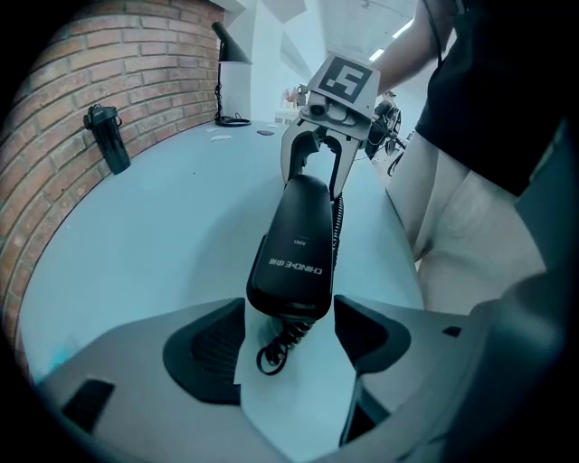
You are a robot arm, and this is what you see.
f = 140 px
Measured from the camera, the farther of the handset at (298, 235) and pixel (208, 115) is pixel (208, 115).
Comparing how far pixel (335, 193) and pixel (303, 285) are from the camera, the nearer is pixel (303, 285).
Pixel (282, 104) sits 140 centimetres from the camera.
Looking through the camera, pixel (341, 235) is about 18 centimetres away.
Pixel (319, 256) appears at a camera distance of 8 centimetres.
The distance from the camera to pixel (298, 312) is 6 centimetres.
